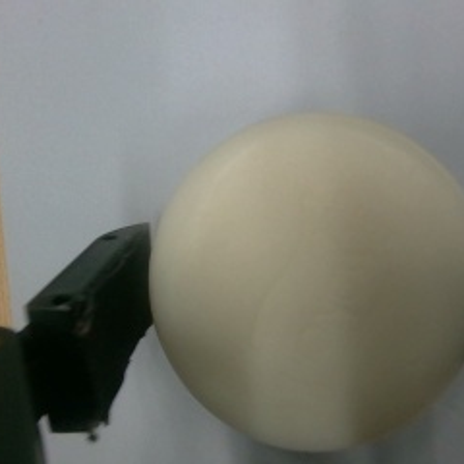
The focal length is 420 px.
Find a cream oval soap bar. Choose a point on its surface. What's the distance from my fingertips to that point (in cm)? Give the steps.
Where the fingertips would meet: pixel (291, 256), depth ≈ 11.2 cm
Cream oval soap bar: pixel (319, 258), depth ≈ 6.4 cm
Ahead = object depth - fingertip depth = 6.4 - 11.2 = -4.8 cm
Right of the fingertips ≈ 0.1 cm
Down from the fingertips ≈ -0.2 cm
Straight-line distance = √(ahead² + right² + down²) = √((-4.8)² + 0.1² + (-0.2)²) = 4.8 cm
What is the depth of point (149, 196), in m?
0.113
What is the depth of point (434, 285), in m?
0.066
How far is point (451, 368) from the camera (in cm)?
6.8
